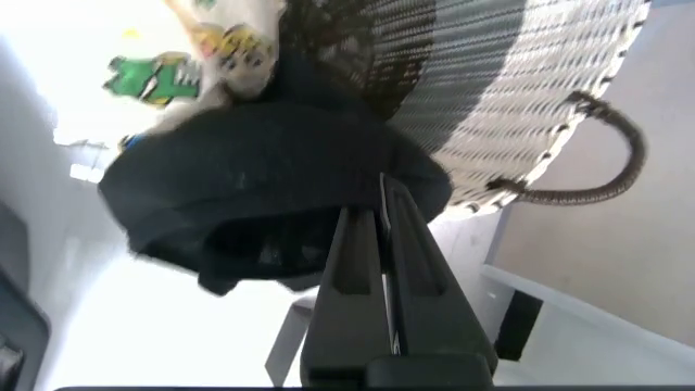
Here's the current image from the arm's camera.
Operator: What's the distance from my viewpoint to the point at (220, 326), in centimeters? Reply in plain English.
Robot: The range from the camera to the point at (220, 326) is 67.5 centimeters.
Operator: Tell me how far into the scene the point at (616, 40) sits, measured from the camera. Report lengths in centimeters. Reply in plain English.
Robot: The range from the camera to the point at (616, 40) is 35.0 centimeters.
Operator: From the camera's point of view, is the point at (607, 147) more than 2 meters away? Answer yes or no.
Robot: no
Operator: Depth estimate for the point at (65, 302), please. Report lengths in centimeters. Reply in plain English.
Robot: Seen from the camera, the point at (65, 302) lies at a depth of 54.1 centimeters.
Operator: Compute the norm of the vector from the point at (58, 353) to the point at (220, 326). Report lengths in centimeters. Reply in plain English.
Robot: The vector from the point at (58, 353) to the point at (220, 326) has a length of 25.0 centimeters.
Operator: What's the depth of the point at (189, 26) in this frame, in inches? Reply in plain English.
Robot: The estimated depth of the point at (189, 26) from the camera is 5.1 inches.
